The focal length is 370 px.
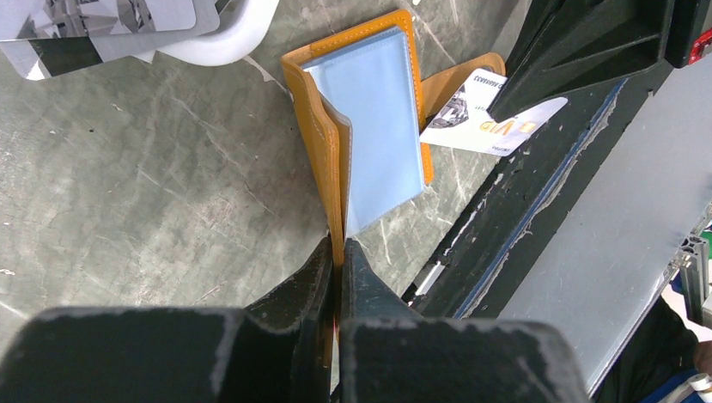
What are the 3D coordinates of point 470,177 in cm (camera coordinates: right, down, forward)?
(8.2, -1.7, 26.7)

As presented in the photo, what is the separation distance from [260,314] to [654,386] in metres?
1.11

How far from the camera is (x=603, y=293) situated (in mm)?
484

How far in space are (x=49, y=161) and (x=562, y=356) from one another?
17.2 centimetres

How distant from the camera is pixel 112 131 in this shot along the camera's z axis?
145 millimetres

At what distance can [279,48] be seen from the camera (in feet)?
0.55

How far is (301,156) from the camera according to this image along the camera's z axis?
0.628 ft

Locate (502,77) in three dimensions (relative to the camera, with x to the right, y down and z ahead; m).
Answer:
(0.077, -0.065, 0.194)

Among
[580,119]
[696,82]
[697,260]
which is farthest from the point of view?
[697,260]

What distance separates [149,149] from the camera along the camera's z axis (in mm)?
154

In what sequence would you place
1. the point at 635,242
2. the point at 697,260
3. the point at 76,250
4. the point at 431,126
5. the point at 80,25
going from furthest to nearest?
the point at 697,260, the point at 635,242, the point at 431,126, the point at 76,250, the point at 80,25

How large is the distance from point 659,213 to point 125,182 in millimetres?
612

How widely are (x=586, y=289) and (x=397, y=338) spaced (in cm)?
50.6

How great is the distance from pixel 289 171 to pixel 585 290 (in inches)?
16.70

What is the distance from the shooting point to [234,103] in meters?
0.17

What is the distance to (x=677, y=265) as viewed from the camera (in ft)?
2.03

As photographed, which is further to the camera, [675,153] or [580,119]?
[675,153]

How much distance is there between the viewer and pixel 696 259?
1.999ft

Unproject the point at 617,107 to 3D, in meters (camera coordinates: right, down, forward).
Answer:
(0.237, -0.085, 0.332)

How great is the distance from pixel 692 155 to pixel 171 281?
62.5cm

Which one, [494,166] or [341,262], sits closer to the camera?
[341,262]

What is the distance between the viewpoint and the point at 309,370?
0.200 feet
